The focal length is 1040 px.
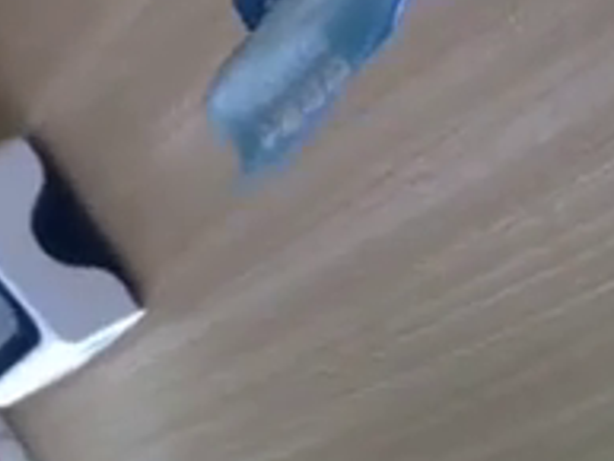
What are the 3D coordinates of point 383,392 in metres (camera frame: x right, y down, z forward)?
(0.031, 0.067, 0.461)

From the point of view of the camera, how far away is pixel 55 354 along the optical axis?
50.5 cm

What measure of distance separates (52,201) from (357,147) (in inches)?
7.20

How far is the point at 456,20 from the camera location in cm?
37.2

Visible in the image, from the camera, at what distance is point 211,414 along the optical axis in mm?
536

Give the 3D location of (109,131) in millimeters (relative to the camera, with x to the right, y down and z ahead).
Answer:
(-98, -50, 509)

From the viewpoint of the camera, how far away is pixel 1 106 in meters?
0.558

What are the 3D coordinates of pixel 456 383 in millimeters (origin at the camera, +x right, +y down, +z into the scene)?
(59, 59, 435)

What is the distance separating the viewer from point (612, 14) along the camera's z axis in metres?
0.338

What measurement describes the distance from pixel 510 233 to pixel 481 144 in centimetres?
3.5

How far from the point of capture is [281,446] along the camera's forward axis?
1.681 ft

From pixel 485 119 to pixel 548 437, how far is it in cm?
12.7

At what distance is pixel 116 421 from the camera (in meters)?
0.589

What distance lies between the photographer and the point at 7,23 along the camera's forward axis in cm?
53.3

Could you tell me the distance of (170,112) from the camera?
1.570 ft

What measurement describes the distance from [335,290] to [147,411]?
166 mm

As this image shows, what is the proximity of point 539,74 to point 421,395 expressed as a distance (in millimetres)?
152
